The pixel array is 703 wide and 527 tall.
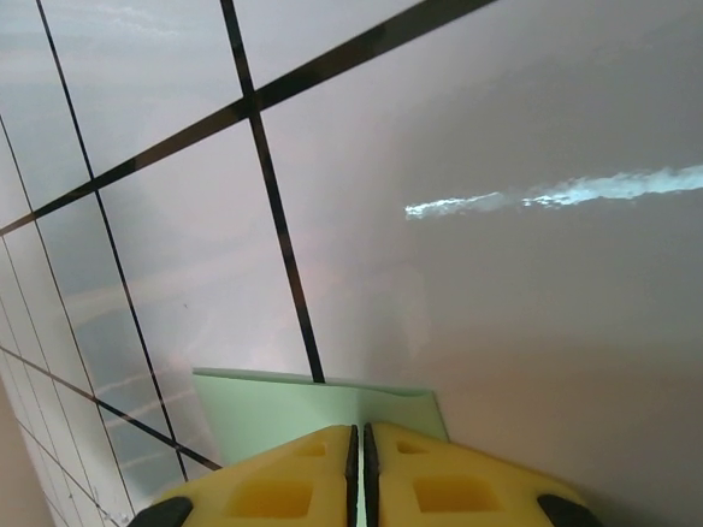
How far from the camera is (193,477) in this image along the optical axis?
0.176 m

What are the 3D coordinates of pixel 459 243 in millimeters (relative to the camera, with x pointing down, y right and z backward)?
(-3, 15, -68)

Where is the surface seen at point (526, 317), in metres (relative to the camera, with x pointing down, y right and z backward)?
(0.007, 0.024, -0.064)

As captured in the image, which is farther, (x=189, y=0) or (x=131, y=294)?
(x=131, y=294)

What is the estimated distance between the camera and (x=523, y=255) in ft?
0.203

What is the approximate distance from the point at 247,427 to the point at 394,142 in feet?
0.312

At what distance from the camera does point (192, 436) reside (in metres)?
0.164

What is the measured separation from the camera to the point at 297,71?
0.267 ft

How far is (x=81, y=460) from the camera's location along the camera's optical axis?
331mm

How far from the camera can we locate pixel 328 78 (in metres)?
0.077

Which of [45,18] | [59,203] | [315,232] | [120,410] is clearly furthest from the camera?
[120,410]

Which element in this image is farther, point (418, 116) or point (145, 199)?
point (145, 199)

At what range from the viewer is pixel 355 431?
0.294ft

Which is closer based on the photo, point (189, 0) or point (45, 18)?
point (189, 0)

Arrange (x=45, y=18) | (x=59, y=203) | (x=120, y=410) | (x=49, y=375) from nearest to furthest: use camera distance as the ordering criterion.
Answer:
(x=45, y=18) → (x=59, y=203) → (x=120, y=410) → (x=49, y=375)

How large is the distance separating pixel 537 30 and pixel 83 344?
0.811ft

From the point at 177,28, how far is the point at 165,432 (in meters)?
0.147

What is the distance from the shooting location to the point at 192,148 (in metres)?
0.112

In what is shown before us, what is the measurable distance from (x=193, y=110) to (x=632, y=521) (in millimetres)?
110

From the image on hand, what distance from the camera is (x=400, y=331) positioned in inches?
3.19

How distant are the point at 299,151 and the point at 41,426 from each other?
0.467 m

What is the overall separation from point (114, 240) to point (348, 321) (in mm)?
112

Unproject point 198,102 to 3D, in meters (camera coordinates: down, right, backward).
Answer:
(-0.035, -0.034, -0.105)
